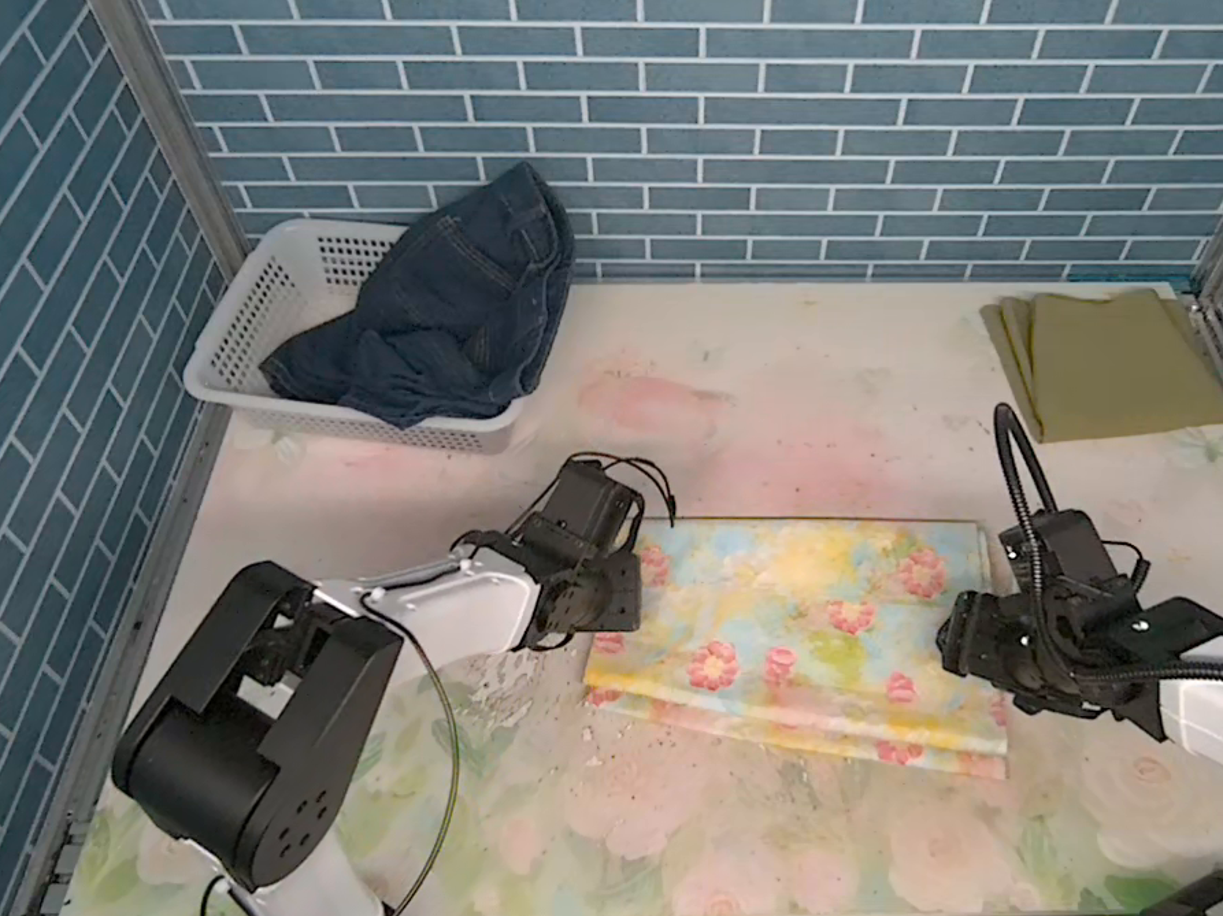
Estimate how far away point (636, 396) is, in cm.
113.7
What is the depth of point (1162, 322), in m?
1.174
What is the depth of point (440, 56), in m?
1.036
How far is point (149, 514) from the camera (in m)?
1.069
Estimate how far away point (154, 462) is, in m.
1.074
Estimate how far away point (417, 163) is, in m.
1.141
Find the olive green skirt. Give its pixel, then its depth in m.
(1134, 362), 1.141 m
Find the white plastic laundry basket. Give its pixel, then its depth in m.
(303, 266), 1.170 m
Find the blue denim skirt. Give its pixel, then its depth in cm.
(467, 306), 116.2 cm
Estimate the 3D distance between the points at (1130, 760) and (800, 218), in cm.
66.7
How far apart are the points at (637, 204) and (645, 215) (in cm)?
1.7
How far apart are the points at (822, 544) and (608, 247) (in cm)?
47.0
